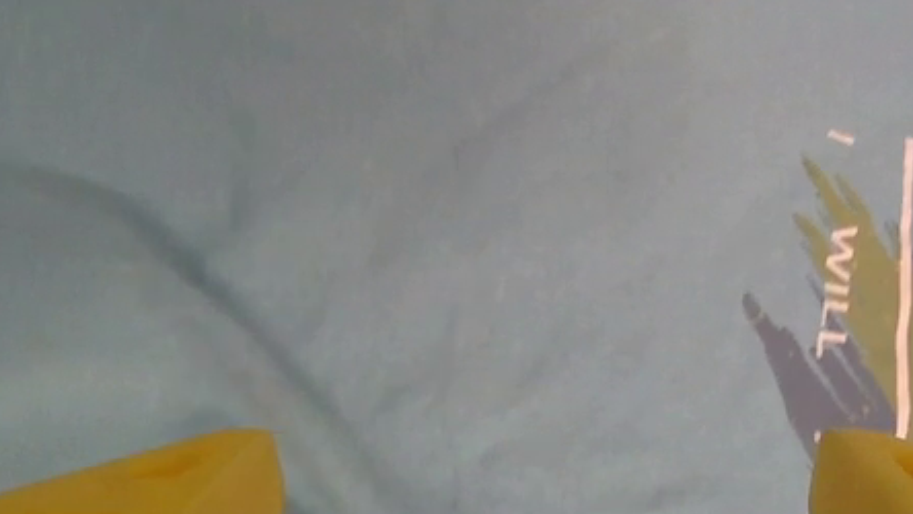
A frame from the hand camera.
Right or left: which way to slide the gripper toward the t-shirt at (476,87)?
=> left
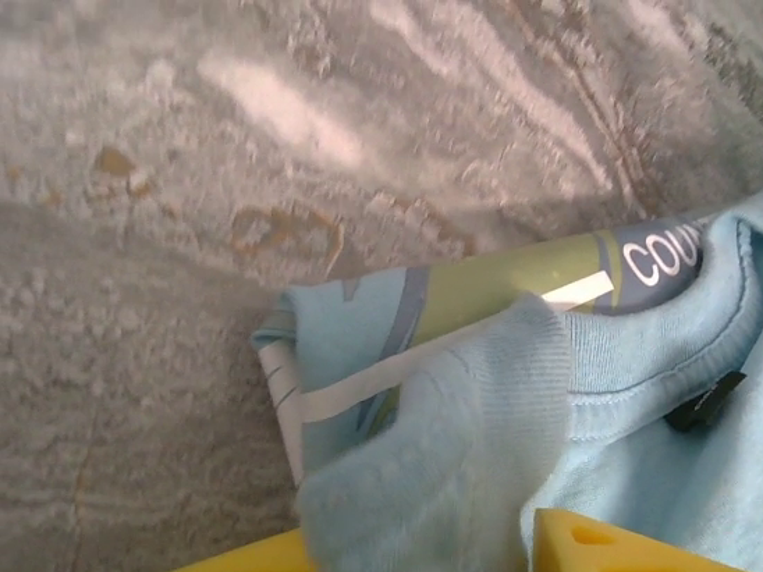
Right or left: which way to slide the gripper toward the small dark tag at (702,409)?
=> right
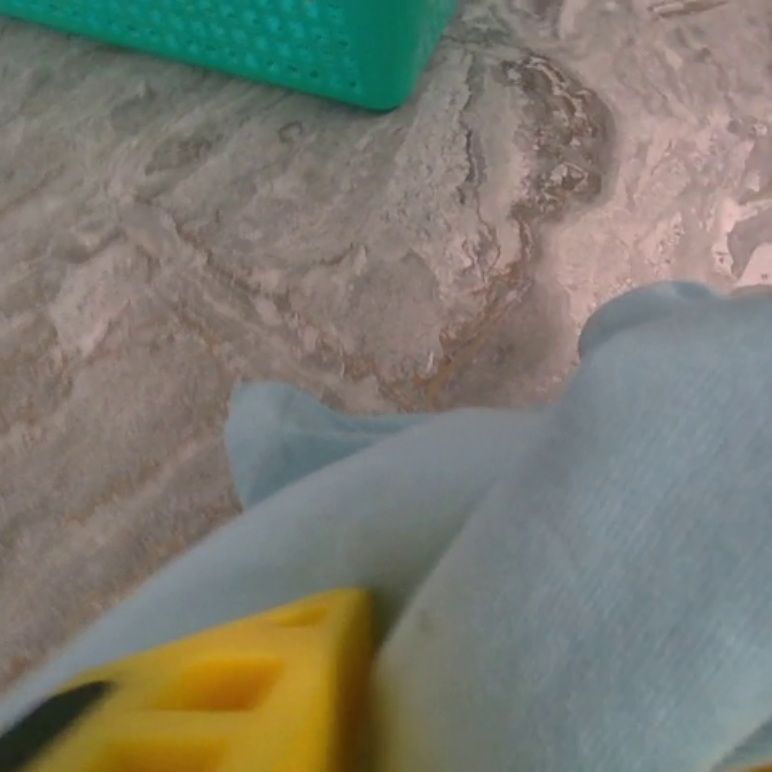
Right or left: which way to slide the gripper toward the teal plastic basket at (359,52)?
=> left
